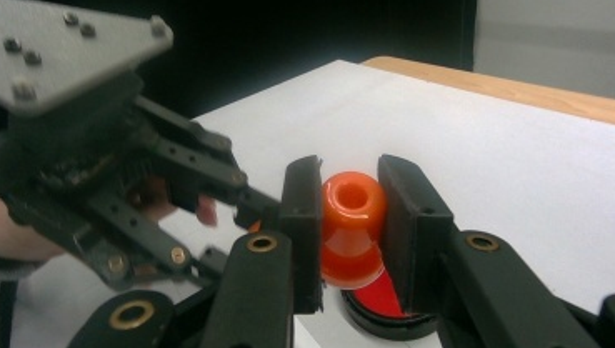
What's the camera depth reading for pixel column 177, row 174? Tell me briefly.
0.176 meters, roughly.

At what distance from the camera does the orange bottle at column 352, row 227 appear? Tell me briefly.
It's roughly 0.090 meters from the lens.

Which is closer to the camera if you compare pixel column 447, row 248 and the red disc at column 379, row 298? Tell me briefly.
Pretty sure it's pixel column 447, row 248.

